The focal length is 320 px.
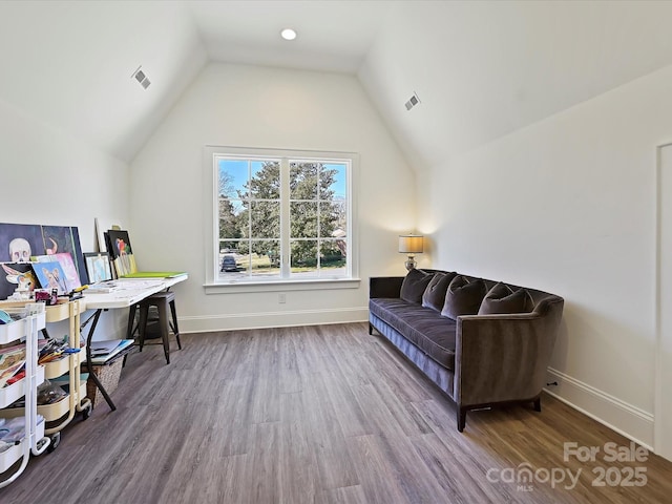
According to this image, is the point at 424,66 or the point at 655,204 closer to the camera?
the point at 655,204

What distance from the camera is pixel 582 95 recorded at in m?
2.26

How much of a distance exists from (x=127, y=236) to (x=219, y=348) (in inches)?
69.9

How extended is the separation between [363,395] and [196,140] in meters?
3.67

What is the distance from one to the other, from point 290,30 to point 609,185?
3.37m

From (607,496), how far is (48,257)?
12.7ft

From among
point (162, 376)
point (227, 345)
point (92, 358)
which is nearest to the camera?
point (92, 358)

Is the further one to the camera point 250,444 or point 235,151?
point 235,151

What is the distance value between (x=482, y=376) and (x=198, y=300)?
3.46 metres

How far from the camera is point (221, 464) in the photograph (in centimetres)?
176

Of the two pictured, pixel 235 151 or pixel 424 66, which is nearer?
pixel 424 66

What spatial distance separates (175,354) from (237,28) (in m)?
3.61

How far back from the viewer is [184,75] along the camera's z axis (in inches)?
147

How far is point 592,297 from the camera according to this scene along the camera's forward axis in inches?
88.4

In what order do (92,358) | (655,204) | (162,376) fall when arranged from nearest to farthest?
(655,204) → (92,358) → (162,376)

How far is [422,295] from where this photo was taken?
3.72 meters

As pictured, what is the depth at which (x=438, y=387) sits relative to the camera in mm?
2637

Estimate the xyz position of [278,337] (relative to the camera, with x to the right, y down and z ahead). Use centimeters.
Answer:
(-72, 107, 396)

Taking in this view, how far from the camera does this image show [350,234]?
15.4 ft

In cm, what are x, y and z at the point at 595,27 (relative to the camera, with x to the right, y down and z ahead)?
(157, -135, 191)

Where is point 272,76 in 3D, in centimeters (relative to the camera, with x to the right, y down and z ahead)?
(-85, -236, 424)

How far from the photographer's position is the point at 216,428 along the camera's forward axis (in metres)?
2.10

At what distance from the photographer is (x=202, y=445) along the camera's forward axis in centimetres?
192
